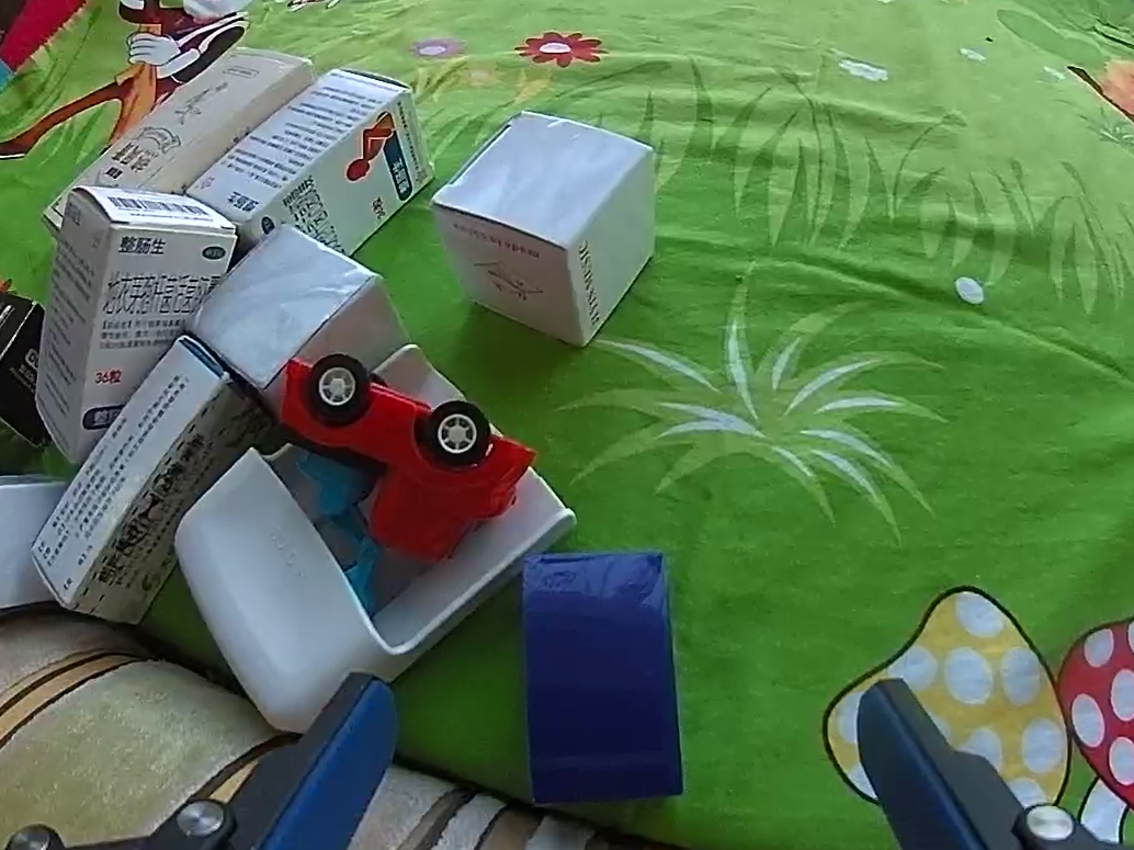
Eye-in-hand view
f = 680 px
**Question:** The blue box near <602, 677> is the destination. Which way should the red toy car be pushed: left or right?
**Answer:** right

**Question:** With respect to the white tray near <290, 605>, is the green cloth near <948, 252> on the right or the left as seen in the photo?
**Answer:** right

**Question:** To get the green cloth near <948, 252> over to the white cube box near <553, 225>, would it have to go right or left in the image?
**Answer:** left

